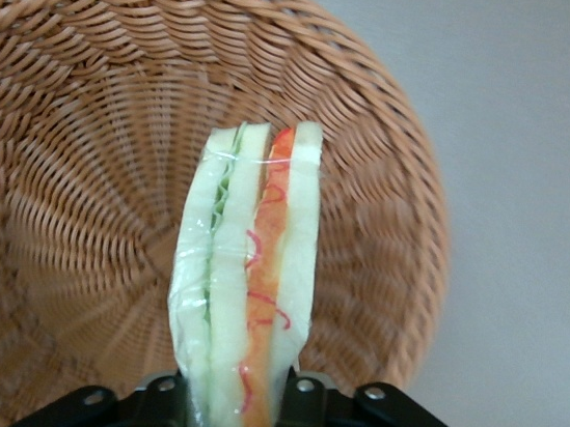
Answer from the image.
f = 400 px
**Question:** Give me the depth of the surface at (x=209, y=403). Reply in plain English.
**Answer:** I'd say 4.6 inches.

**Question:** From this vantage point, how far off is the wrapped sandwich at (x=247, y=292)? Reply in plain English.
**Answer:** Roughly 5.1 inches.

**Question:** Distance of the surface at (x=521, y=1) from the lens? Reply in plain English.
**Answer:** That's 8.8 inches.

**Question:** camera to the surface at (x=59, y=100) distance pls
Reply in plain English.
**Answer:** Close to 9.0 inches.

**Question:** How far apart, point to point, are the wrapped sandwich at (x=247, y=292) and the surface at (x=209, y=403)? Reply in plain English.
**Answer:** About 1.4 inches, straight-line.

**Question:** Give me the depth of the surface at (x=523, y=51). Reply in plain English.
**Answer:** Around 9.0 inches.

